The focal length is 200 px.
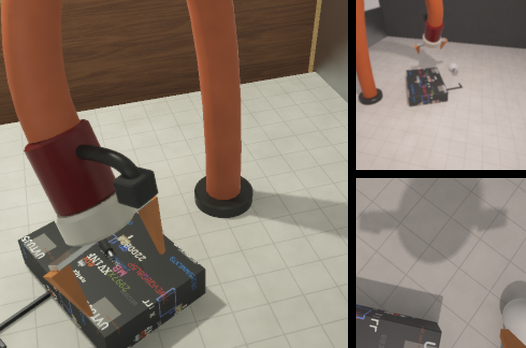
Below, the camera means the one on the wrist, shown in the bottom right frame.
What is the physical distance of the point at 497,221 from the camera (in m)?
0.270

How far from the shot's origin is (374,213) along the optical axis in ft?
0.818

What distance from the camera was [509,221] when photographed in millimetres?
273

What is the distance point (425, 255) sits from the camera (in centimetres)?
25.4
